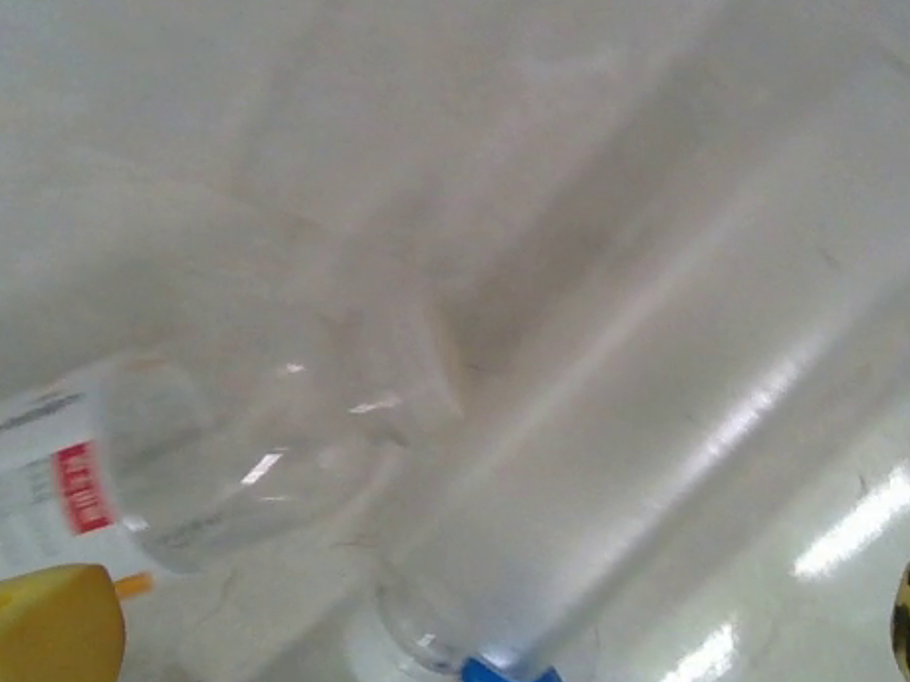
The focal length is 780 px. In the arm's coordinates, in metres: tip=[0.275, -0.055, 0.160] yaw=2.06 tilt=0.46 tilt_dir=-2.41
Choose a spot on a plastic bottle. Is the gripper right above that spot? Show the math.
Plastic bottle: at (173, 454)
Going straight down, the gripper lands at: (551, 442)
Error right in the picture ≈ -0.109 m
Error up in the picture ≈ -0.007 m
Picture right, in the arm's axes = (cos(yaw), sin(yaw)) = (cos(2.06), sin(2.06)) = (-0.470, 0.883)
Picture up, in the arm's axes = (-sin(yaw), cos(yaw)) = (-0.883, -0.470)
Move = error right · picture right + error up · picture up = -0.109 · (-0.470, 0.883) + (-0.007) · (-0.883, -0.470) = (0.057, -0.093) m
Target = tip + move = (0.275, -0.055) + (0.057, -0.093) = (0.332, -0.148) m
Distance to move = √(0.057² + (-0.093)²) = 0.109 m
Lined up (within 0.02 m)? 0.109 ≥ 0.02, so no
